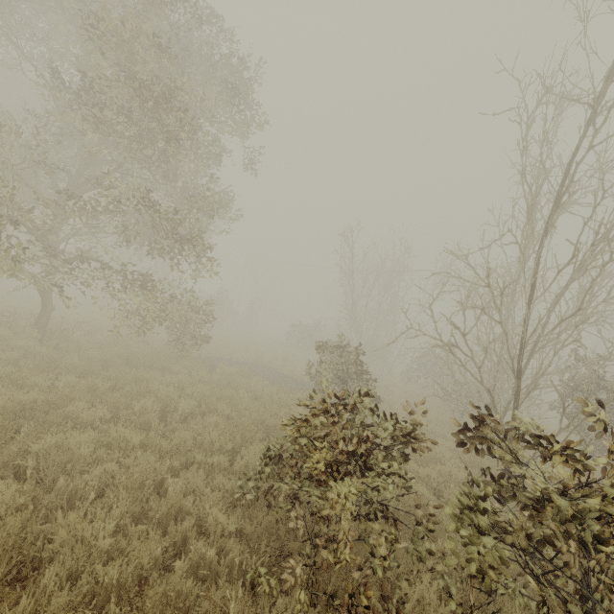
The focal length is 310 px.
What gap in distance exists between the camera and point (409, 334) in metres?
24.1

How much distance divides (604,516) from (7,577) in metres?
5.82

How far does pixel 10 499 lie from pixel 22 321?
37.3ft

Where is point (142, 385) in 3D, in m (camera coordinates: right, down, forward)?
(-4.11, 1.95, 7.66)

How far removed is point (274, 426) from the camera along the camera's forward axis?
25.3 feet

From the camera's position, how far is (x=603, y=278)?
1142 cm

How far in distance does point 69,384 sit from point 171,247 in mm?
4554

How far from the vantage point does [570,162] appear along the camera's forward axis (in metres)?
6.16

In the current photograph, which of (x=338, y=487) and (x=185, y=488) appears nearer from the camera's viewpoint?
(x=338, y=487)

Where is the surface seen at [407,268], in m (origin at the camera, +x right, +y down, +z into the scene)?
(7.86, -3.05, 24.06)

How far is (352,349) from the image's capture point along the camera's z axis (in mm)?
11211

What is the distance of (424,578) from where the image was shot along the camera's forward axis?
338cm

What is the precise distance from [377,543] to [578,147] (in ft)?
25.8

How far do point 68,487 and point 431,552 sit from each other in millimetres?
4426

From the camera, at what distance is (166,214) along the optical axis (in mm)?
8977

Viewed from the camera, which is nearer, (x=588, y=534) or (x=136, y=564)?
(x=588, y=534)

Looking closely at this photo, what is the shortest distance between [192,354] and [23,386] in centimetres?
852

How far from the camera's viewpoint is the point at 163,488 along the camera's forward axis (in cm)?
461

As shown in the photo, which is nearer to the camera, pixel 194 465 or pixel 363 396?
pixel 363 396

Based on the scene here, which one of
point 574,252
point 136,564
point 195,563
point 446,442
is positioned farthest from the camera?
point 446,442

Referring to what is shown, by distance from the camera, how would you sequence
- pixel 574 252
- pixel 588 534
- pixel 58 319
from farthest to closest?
pixel 58 319 > pixel 574 252 > pixel 588 534

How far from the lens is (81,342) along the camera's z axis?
1126 cm

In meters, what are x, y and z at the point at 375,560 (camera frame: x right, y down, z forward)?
(0.65, 2.40, 2.90)
